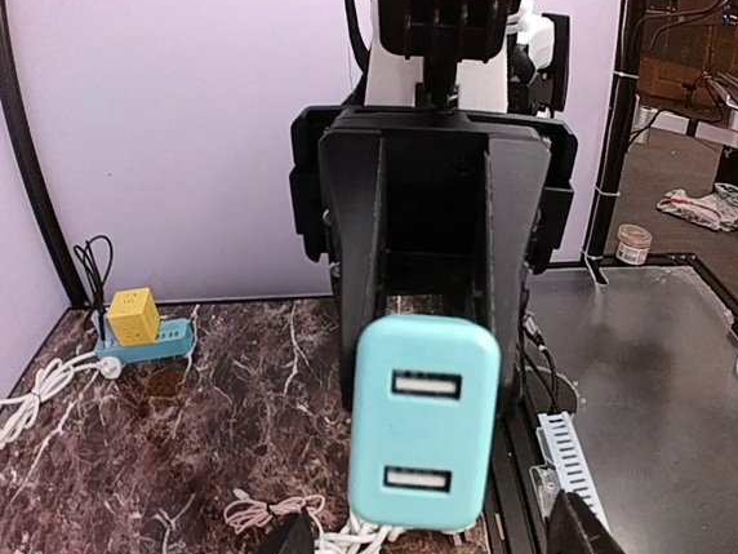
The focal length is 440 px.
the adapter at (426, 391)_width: 0.025 m.
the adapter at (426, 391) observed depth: 0.078 m.
